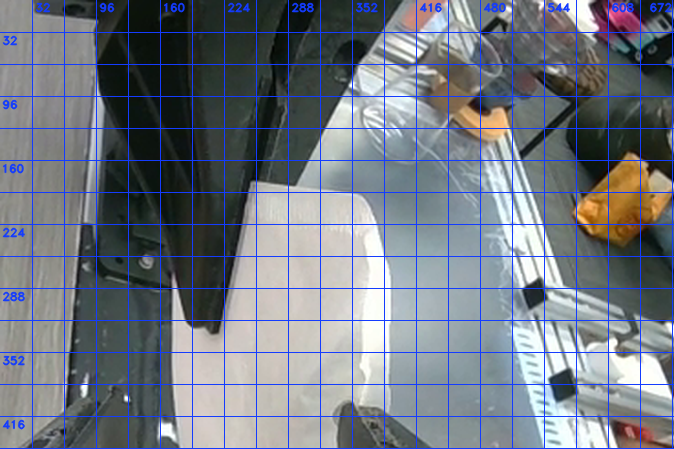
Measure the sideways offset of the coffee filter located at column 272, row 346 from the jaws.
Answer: Right by 0.010 meters
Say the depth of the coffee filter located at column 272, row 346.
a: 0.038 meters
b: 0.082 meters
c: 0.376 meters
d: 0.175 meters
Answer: d: 0.175 meters
